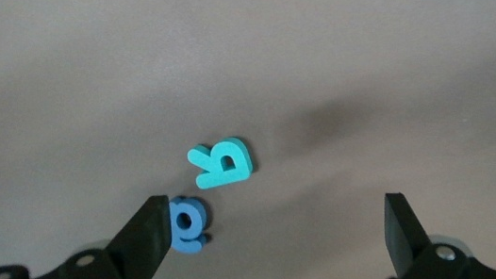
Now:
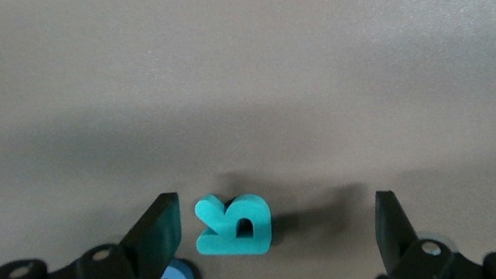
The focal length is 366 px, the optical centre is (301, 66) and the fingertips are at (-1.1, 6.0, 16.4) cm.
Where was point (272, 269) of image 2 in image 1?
[259, 187]
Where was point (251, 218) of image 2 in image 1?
[230, 155]
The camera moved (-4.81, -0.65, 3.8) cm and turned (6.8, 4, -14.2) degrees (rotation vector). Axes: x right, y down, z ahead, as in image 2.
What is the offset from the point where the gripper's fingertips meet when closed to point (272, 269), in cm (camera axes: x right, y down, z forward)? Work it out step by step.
Match in image 1: (259, 187)
Lens distortion: small
Corrected for the turn = (259, 187) rotated by (-6.8, -4, 14.2) degrees = (195, 221)
Parallax in x = 195 - 272 = -77 px
Pixels from centre = 195 - 301 = -106 px
Depth = (focal length * move right - pixels from centre * move ahead) / parallax = (366 * (-4.81) - (-106) * 3.8) / (-77) = (-1760.46 - (-402.8)) / (-77) = -1357.66 / (-77) = 17.6 cm
Right of the camera = (x - centre x) * depth / focal length = (272 - 301) * 17.6 / 366 = -1.4 cm
Down from the camera = (y - centre y) * depth / focal length = (269 - 66) * 17.6 / 366 = 9.8 cm
Offset = (right, down, depth) - fingertips = (-1.4, 9.8, 17.6) - (-1.1, 6.0, 16.4) = (-0.3, 3.8, 1.2) cm
Would the fingertips close on that exact spot? no
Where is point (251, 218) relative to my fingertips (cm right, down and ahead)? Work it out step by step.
Match in image 1: (230, 155)
Lens distortion: small
Corrected for the turn = (230, 155) rotated by (-6.8, -4, 14.2) degrees = (174, 179)
Parallax in x = 174 - 251 = -77 px
Pixels from centre = 174 - 301 = -127 px
Depth = (focal length * move right - pixels from centre * move ahead) / parallax = (366 * (-4.81) - (-127) * 3.8) / (-77) = (-1760.46 - (-482.6)) / (-77) = -1277.86 / (-77) = 16.6 cm
Right of the camera = (x - centre x) * depth / focal length = (251 - 301) * 16.6 / 366 = -2.3 cm
Down from the camera = (y - centre y) * depth / focal length = (218 - 66) * 16.6 / 366 = 6.9 cm
Offset = (right, down, depth) - fingertips = (-2.3, 6.9, 16.6) - (-1.1, 6.0, 16.4) = (-1.2, 0.9, 0.2) cm
Would the fingertips close on that exact spot? yes
